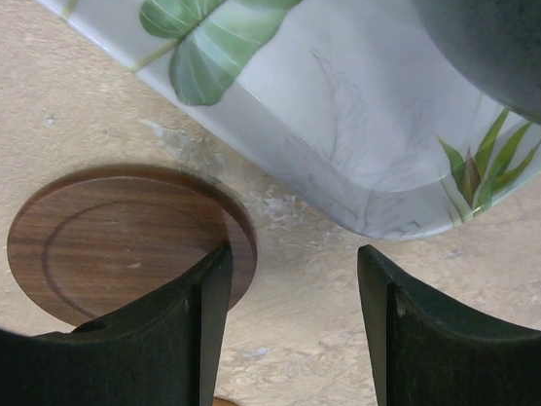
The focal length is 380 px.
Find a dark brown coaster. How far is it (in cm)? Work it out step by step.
Location: (106, 235)
Edge pixels: (8, 255), (250, 227)
Span in the image = √((250 - 8)² + (255 - 227)²) = 244 px
Real span ≈ 8.7 cm
Distance from the camera = focal length · real span / span in the image = 380 · 8.7 / 244 = 13.5 cm
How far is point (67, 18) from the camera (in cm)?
8.1
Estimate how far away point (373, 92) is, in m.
0.12
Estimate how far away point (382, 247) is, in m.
0.18
